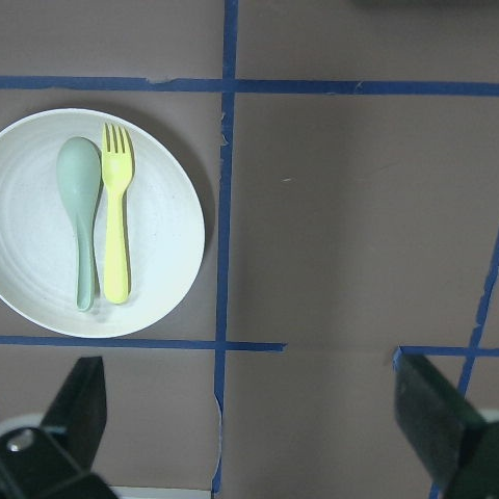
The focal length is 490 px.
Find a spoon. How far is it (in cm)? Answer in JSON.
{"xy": [81, 208], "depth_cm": 39.4}
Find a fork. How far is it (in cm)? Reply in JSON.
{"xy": [114, 228], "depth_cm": 40.5}
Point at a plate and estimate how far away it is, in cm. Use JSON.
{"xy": [19, 228], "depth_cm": 41.6}
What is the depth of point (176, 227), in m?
0.414
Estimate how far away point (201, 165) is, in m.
0.398
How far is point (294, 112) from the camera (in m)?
0.379
